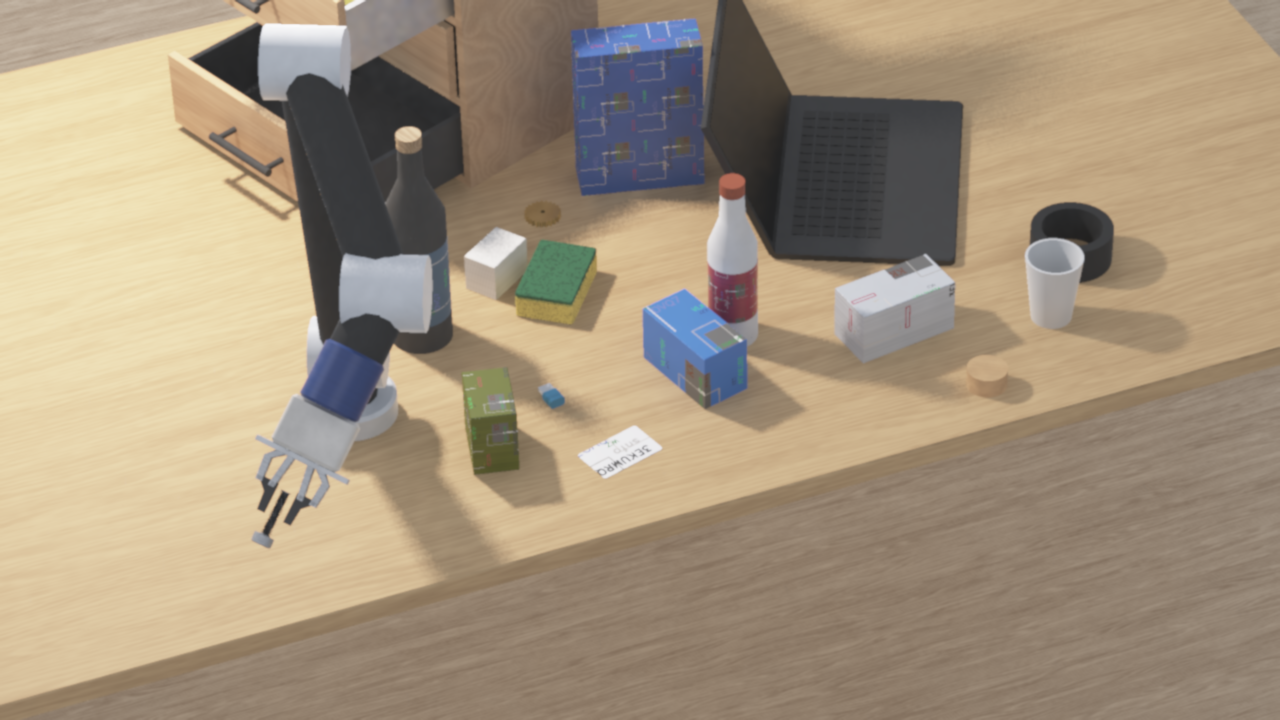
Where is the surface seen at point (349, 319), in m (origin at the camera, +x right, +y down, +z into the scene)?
(-0.303, -0.042, 4.197)

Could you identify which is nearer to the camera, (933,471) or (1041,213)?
(1041,213)

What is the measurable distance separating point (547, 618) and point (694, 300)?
0.953 metres

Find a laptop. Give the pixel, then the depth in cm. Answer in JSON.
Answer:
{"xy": [831, 159], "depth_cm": 513.1}

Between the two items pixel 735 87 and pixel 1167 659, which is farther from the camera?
pixel 1167 659

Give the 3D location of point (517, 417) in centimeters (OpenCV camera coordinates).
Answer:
(-14.5, 6.8, 476.8)

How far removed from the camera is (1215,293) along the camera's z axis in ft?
16.157

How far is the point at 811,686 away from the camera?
552.0 cm

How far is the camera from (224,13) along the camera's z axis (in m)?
6.810

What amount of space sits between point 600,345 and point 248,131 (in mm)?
569

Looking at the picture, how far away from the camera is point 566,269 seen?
4927 mm

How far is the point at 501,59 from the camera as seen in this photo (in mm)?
5045

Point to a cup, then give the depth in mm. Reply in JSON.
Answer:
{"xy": [1053, 281], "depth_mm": 4820}

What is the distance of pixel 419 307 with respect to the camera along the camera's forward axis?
164.72 inches

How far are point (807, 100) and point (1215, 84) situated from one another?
1.760 feet

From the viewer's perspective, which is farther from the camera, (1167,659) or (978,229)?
(1167,659)

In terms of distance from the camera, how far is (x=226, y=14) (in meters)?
6.808

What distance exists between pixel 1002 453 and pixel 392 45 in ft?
4.543

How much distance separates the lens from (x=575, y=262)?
4.937 meters
